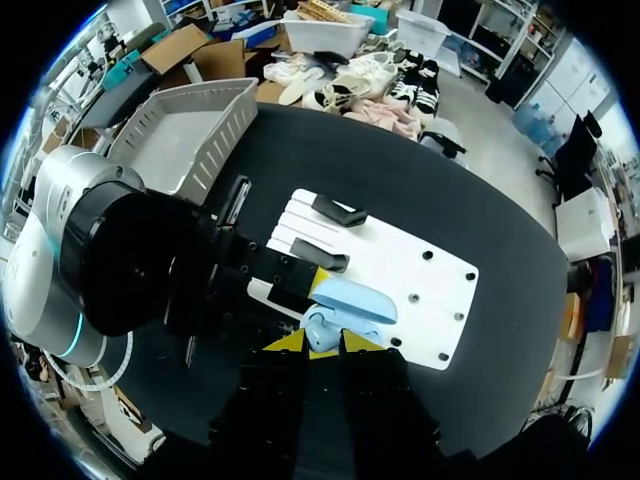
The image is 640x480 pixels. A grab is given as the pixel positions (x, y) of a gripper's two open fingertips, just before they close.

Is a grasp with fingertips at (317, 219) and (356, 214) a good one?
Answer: No

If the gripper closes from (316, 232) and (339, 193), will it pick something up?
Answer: Yes

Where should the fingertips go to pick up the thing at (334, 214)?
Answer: [[331, 231], [343, 203]]

